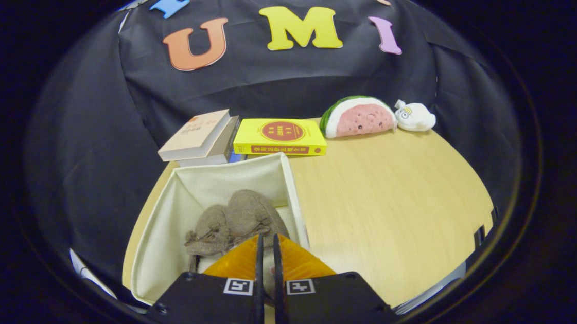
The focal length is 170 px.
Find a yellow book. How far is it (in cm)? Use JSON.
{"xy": [266, 136], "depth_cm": 48.0}
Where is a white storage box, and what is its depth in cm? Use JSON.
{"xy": [202, 185], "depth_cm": 25.8}
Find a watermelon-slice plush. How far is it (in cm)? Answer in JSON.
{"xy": [358, 115], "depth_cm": 47.8}
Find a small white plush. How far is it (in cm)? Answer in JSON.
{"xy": [413, 122], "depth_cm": 45.7}
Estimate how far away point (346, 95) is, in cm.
71.5
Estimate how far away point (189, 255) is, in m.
0.21
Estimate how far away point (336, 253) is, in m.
0.24
